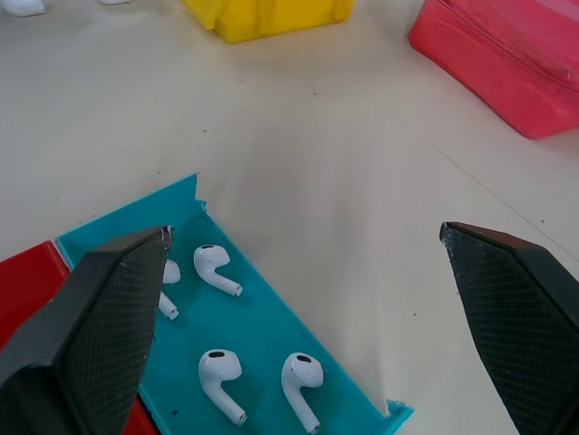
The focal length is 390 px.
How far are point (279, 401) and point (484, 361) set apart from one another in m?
0.106

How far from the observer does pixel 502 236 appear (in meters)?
0.084

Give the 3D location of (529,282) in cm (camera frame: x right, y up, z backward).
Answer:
(4.2, -1.1, -6.8)

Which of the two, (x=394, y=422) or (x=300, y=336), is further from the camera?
(x=300, y=336)

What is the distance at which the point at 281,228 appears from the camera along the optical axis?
231 mm

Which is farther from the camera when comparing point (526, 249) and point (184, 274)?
point (184, 274)

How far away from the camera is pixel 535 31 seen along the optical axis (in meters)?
0.311

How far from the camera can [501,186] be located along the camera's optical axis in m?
0.272

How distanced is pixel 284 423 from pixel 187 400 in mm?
41

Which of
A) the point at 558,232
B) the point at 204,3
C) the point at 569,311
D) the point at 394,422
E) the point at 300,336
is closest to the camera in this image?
the point at 569,311

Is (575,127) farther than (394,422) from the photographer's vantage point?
Yes

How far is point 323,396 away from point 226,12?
0.978ft

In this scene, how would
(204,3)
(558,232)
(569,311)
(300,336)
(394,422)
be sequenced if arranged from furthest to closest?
1. (204,3)
2. (558,232)
3. (300,336)
4. (394,422)
5. (569,311)

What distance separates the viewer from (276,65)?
0.343m

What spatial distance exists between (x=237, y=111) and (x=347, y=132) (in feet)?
0.277

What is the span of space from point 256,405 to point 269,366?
17 mm

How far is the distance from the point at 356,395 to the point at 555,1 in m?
0.402

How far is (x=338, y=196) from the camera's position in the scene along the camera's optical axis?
252 millimetres

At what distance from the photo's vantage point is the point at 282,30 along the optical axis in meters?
0.365

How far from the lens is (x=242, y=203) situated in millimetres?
240

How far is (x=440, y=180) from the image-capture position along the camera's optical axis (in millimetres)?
271

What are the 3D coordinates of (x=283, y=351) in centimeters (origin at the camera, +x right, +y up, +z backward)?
(-0.3, -6.1, -18.0)

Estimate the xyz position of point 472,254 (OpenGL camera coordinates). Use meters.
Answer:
(0.041, -0.008, -0.088)
